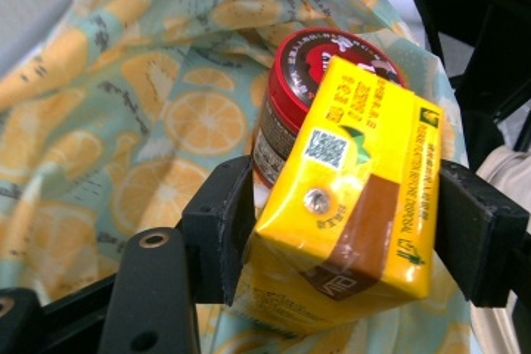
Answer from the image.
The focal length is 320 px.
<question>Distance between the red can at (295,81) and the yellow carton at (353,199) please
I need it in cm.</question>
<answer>about 7.8 cm</answer>
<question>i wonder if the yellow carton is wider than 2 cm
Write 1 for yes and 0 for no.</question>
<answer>1</answer>
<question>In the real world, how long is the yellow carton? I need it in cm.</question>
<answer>about 7.9 cm</answer>
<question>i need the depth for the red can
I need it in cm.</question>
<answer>about 13.5 cm</answer>
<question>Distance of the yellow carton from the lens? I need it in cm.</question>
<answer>about 7.4 cm</answer>
